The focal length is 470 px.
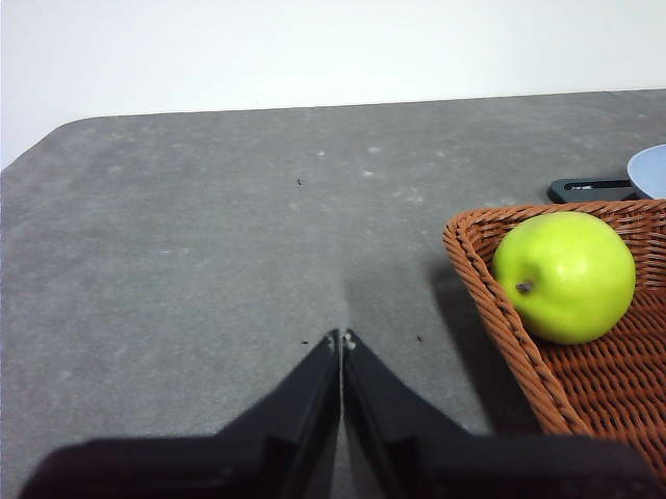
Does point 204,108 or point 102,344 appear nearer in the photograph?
point 102,344

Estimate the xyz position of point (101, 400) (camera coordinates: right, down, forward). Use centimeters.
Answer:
(-13.5, 8.5, 26.8)

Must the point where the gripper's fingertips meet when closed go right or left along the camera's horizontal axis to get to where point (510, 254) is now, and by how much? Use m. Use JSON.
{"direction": "right", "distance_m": 0.092}

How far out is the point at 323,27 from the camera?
68.0cm

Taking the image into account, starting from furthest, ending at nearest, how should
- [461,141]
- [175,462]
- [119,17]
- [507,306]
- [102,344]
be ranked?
[119,17] → [461,141] → [102,344] → [507,306] → [175,462]

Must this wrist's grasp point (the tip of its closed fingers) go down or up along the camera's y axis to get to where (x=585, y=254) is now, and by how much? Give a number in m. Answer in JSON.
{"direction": "up", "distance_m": 0.025}

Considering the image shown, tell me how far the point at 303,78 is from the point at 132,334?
0.52 m

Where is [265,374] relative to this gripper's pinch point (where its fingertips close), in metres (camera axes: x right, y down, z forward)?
(-0.045, 0.048, 0.149)

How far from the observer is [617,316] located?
0.812 ft

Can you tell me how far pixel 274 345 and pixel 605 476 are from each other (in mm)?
263

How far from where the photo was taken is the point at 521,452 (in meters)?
0.05

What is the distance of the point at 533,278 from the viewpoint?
0.798 feet

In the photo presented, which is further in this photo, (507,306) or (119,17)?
(119,17)

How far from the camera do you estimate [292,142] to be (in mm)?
607

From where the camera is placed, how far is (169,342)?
1.003 ft

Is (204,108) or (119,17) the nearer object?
(119,17)

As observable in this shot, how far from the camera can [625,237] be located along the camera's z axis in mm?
321

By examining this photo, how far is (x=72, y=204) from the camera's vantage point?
472mm

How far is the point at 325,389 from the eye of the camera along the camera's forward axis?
0.318 feet

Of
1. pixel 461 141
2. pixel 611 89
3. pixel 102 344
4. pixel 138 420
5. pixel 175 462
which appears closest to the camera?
pixel 175 462

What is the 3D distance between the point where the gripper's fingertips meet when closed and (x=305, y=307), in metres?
0.20

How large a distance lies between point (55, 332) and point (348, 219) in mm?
245

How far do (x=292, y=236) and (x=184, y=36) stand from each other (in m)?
0.42

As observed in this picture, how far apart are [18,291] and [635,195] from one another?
0.54 metres

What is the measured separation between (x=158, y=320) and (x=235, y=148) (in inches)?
12.81

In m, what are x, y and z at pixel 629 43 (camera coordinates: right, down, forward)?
(0.456, -0.329, 0.749)

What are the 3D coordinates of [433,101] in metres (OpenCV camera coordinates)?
(0.146, -0.236, 0.749)
